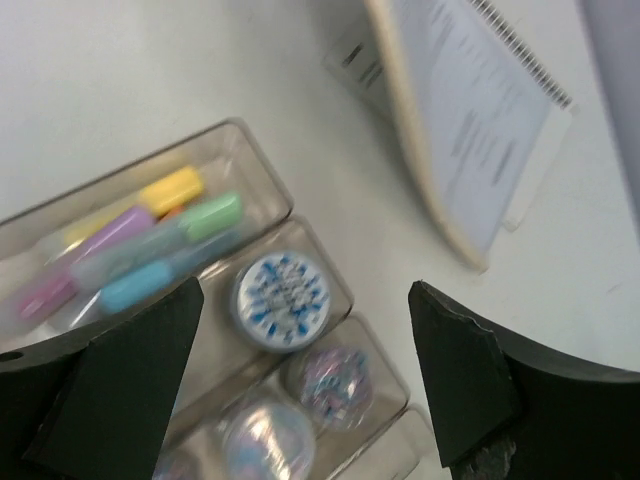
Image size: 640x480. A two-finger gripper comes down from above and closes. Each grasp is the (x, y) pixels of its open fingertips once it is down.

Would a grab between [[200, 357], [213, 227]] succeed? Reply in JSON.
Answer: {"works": false, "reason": "slips"}

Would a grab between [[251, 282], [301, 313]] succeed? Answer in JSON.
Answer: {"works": false, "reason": "too_narrow"}

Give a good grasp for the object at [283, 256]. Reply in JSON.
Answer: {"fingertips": [[268, 241], [279, 364]]}

